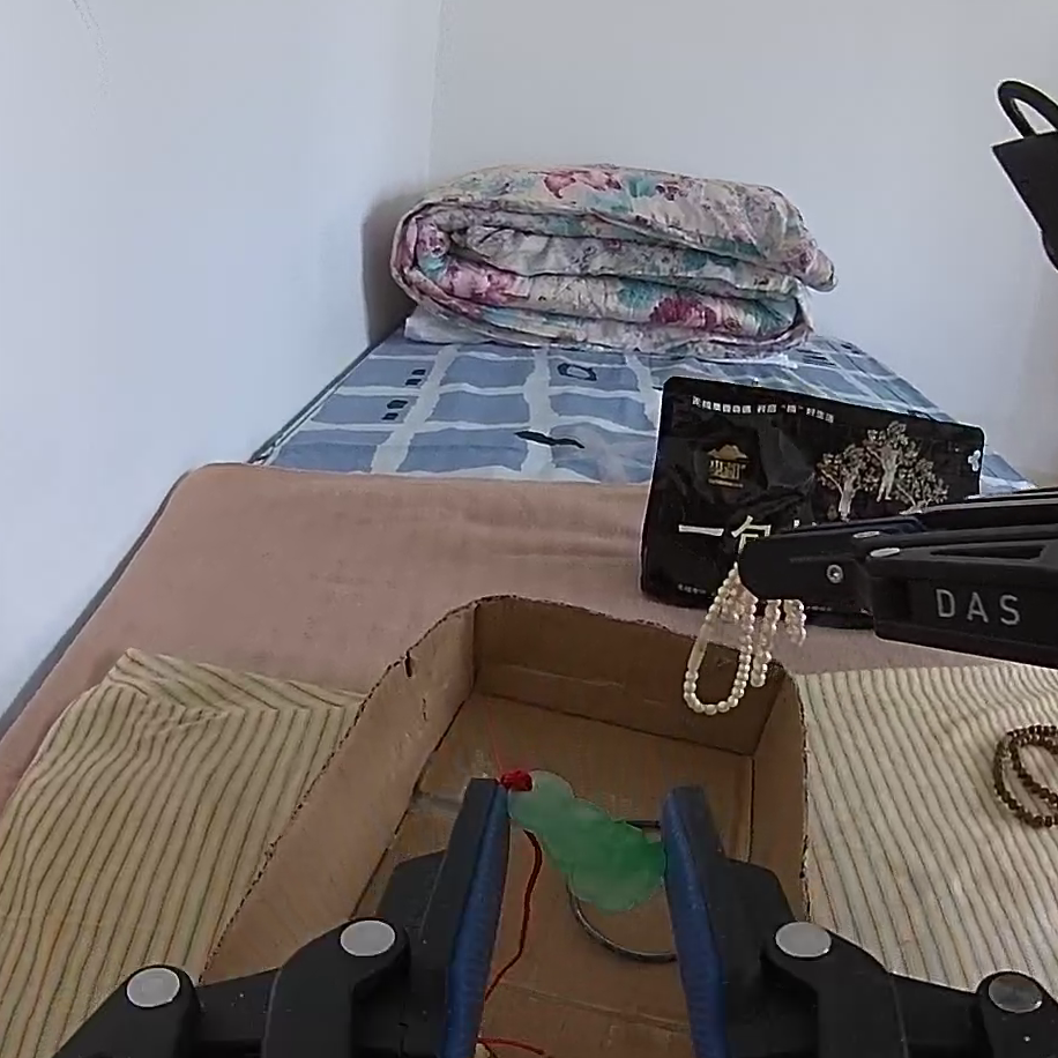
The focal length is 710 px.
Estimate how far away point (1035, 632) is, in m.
0.106
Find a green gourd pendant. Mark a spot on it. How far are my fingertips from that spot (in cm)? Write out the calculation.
Where the fingertips would meet: at (578, 809), depth ≈ 13.1 cm
Green gourd pendant: at (596, 849), depth ≈ 12.0 cm
Ahead = object depth − fingertip depth = 12.0 − 13.1 = -1.1 cm
Right of the fingertips ≈ 0.3 cm
Down from the fingertips ≈ 0.5 cm
Total distance = √(ahead² + right² + down²) = √((-1.1)² + 0.3² + 0.5²) = 1.2 cm
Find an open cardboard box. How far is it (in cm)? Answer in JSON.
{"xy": [781, 785], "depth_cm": 29.2}
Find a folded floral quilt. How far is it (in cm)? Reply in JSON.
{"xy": [613, 254], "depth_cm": 105.4}
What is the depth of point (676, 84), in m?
1.227
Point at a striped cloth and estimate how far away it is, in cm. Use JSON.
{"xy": [117, 820], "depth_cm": 27.5}
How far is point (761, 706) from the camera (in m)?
0.340
